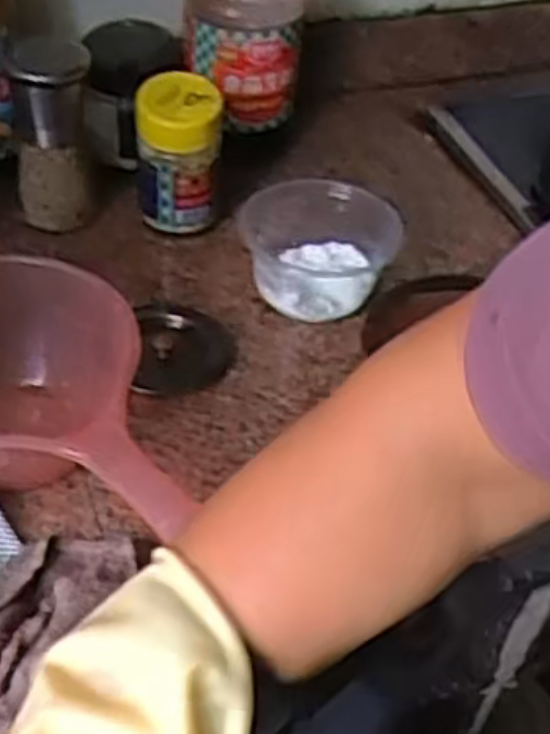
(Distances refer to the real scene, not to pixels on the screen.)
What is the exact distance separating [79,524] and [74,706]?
0.287 meters

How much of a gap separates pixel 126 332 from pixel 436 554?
31.0 cm

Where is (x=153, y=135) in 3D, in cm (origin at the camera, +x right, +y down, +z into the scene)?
(-9.1, -17.0, 73.7)

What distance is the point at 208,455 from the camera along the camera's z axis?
2.056ft

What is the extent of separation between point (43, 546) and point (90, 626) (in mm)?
232

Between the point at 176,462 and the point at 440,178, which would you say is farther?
the point at 440,178

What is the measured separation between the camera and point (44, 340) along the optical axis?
63.4cm

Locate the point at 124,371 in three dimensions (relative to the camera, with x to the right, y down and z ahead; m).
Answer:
(-0.092, 0.003, 0.594)

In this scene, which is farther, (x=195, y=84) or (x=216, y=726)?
(x=195, y=84)

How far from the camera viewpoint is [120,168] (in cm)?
84.9

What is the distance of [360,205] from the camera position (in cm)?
77.1

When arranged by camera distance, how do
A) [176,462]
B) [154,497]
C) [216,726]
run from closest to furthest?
1. [216,726]
2. [154,497]
3. [176,462]

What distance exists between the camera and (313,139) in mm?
932

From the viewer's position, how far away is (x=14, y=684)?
46.1 cm

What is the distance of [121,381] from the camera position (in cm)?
59.8

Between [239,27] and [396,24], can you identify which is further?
[396,24]

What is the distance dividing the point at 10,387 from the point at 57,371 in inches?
1.32

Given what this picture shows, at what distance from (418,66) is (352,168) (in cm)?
18.0

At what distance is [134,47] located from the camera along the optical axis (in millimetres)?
853

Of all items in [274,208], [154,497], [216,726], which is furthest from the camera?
[274,208]

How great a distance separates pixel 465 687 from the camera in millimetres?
935

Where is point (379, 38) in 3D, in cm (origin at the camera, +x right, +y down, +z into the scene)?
(10.0, -31.7, 98.8)

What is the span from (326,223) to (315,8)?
0.242m
